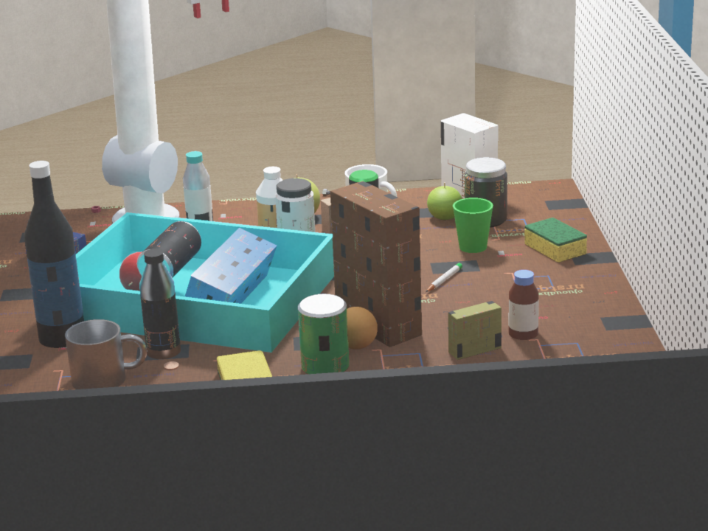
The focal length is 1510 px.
<question>distance from camera to the bottle at x=197, y=189? Use a full sentence.</question>
<answer>The bottle at x=197, y=189 lies at roughly 2.77 metres from the camera.</answer>
<question>Estimate how far from the lens the pen at x=445, y=276 is. Use a full sentence.</question>
<answer>The camera sees the pen at x=445, y=276 at a depth of 2.58 metres.</answer>
<question>Tell me if the point at x=270, y=344 is nearer to the camera than 1 metre. Answer yes or no.</question>
<answer>no</answer>
<question>how far is the point at x=315, y=293 from the can at x=175, y=247 in real life
Use a full sentence.</question>
<answer>The can at x=175, y=247 and the point at x=315, y=293 are 0.25 metres apart.</answer>
<question>Please determine how far apart the bottle at x=197, y=189 and the mug at x=99, y=354 are. Use a full sentence.</question>
<answer>The vector from the bottle at x=197, y=189 to the mug at x=99, y=354 has a length of 0.59 metres.</answer>
